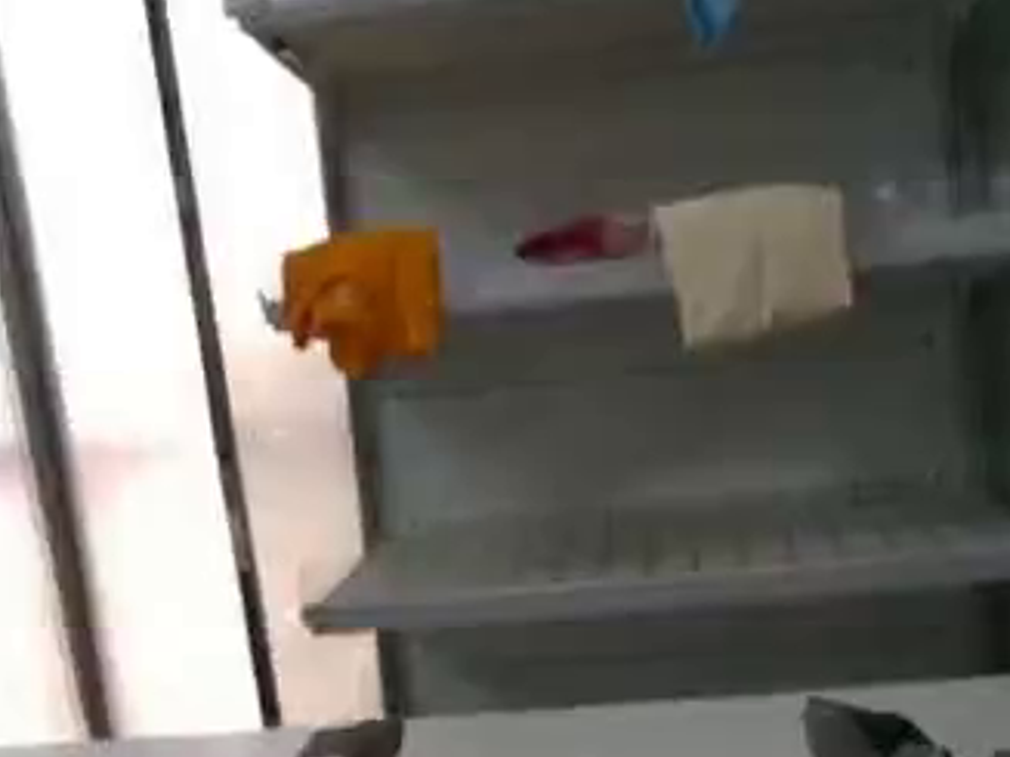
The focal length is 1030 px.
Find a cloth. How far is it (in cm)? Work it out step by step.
Pixel: (755, 242)
Edge pixels: (672, 280), (843, 239)
Apparent span = √((843 - 672)² + (280 - 239)²) = 176 px
Real span ≈ 19.2 cm
Depth = focal length · real span / apparent span = 1030 · 19.2 / 176 = 112.4 cm
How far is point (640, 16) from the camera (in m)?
1.280
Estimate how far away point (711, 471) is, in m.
1.548
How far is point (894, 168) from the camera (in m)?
1.479
